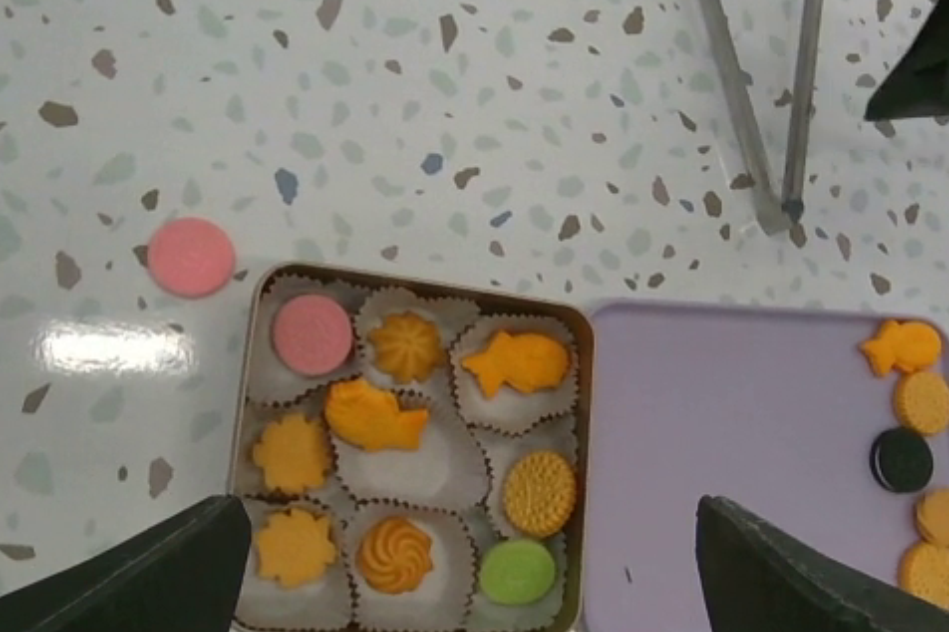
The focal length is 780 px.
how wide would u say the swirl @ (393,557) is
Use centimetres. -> 3.9 centimeters.
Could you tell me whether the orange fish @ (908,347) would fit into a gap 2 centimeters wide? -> Nope.
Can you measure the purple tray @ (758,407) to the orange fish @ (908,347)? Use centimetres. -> 12.7 centimeters.
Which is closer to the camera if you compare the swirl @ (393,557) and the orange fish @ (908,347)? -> The swirl.
